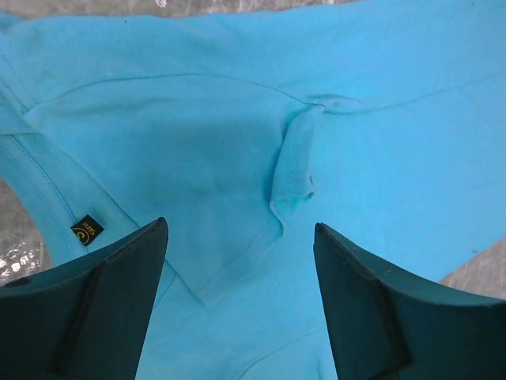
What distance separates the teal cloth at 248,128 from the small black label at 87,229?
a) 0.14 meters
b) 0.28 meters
a) 0.14 meters
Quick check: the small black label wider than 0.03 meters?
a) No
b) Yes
a) No
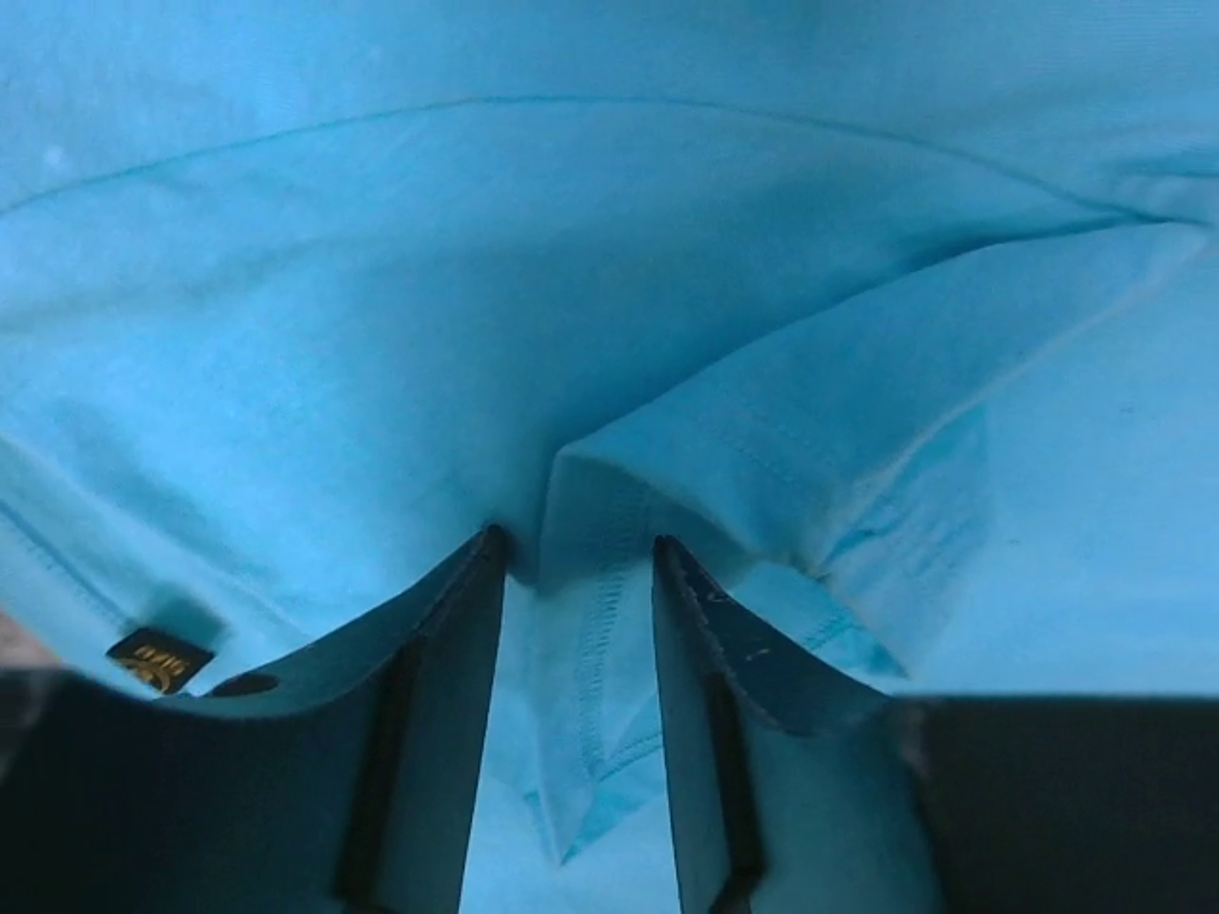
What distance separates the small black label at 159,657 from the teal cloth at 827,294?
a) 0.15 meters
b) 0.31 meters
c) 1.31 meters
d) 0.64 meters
a) 0.15 meters
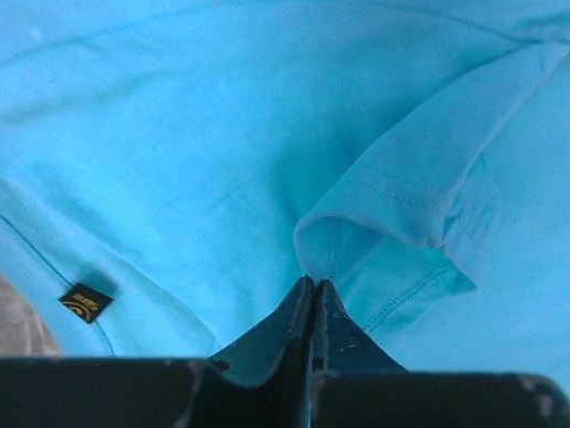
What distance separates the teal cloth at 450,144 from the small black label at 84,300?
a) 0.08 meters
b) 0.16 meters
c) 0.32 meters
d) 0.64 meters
b) 0.16 meters
